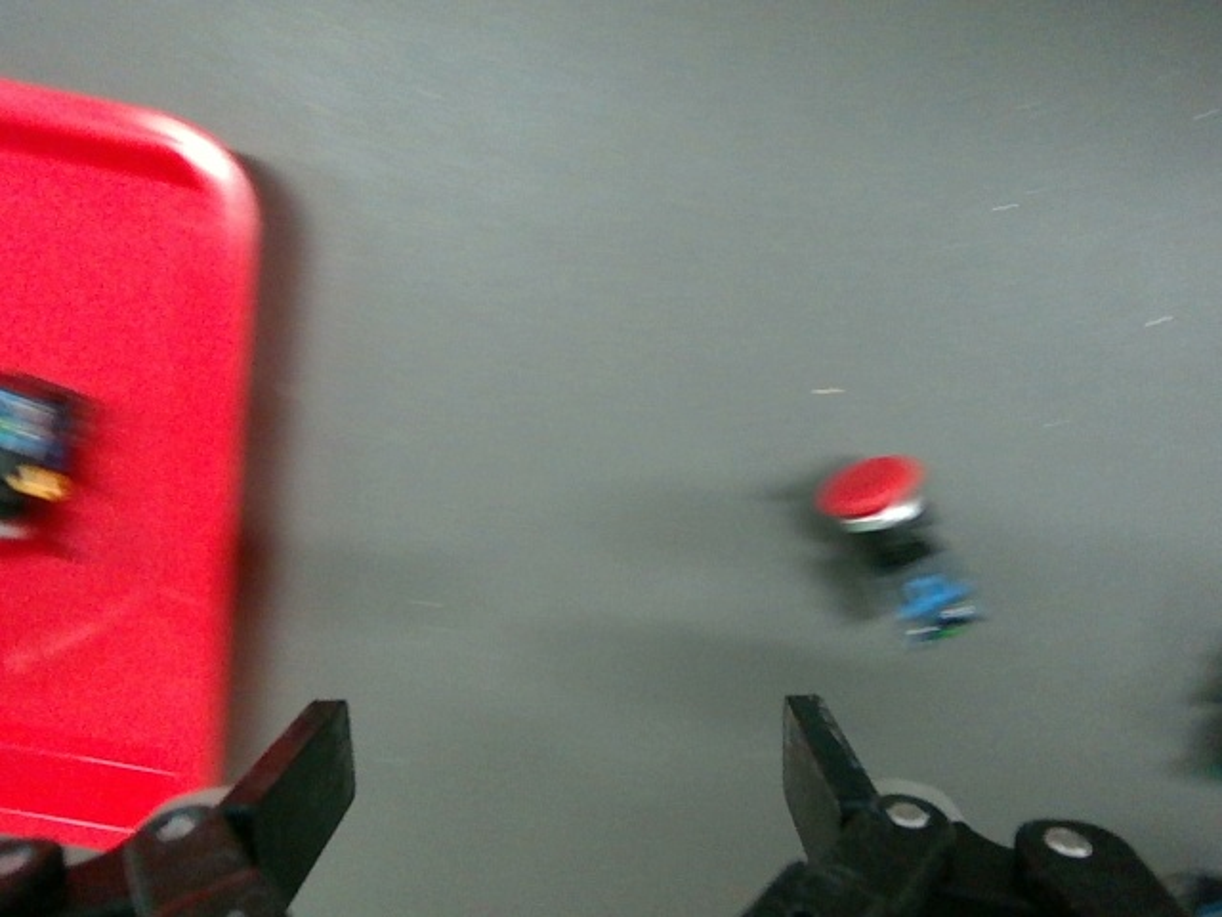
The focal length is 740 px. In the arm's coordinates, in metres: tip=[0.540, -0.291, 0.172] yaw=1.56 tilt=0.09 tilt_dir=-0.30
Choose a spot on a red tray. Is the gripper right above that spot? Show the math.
Red tray: at (128, 214)
Spot straight below the gripper: (605, 532)
Error right in the image: about -0.202 m
Error up in the image: about 0.145 m
Image right, in the arm's axes = (cos(yaw), sin(yaw)) = (cos(1.56), sin(1.56)) = (0.011, 1.000)
Image up, in the arm's axes = (-sin(yaw), cos(yaw)) = (-1.000, 0.011)
Move = error right * image right + error up * image up = -0.202 * (0.011, 1.000) + 0.145 * (-1.000, 0.011) = (-0.147, -0.200) m
New position = tip + move = (0.540, -0.291) + (-0.147, -0.200) = (0.393, -0.491) m
Distance to move = sqrt((-0.147)^2 + (-0.200)^2) = 0.248 m
Lined up (within 0.02 m)? 0.248 >= 0.02, so no
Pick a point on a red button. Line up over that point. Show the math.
Red button: at (871, 486)
Spot straight below the gripper: (605, 532)
Error right in the image: about 0.112 m
Error up in the image: about 0.027 m
Image right, in the arm's axes = (cos(yaw), sin(yaw)) = (cos(1.56), sin(1.56)) = (0.011, 1.000)
Image up, in the arm's axes = (-sin(yaw), cos(yaw)) = (-1.000, 0.011)
Move = error right * image right + error up * image up = 0.112 * (0.011, 1.000) + 0.027 * (-1.000, 0.011) = (-0.026, 0.112) m
New position = tip + move = (0.540, -0.291) + (-0.026, 0.112) = (0.514, -0.179) m
Distance to move = sqrt((-0.026)^2 + 0.112^2) = 0.115 m
Lined up already (within 0.02 m)? 0.115 >= 0.02, so no
